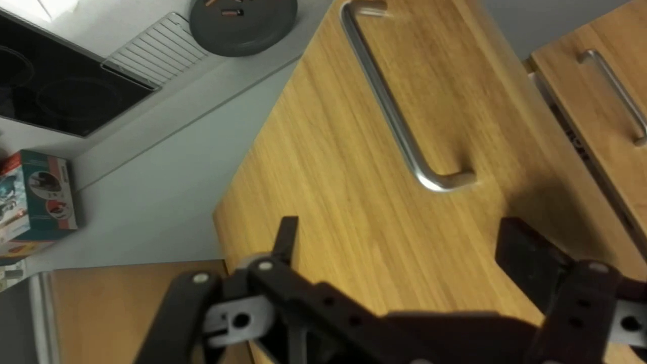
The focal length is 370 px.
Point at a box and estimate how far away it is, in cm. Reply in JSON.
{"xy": [37, 208], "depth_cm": 103.7}
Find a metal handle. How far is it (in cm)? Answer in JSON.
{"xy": [441, 183], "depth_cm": 15.8}
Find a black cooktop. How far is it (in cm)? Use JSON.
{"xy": [63, 95], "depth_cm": 91.2}
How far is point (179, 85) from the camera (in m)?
1.040
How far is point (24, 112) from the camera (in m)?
0.917
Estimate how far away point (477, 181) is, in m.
0.166
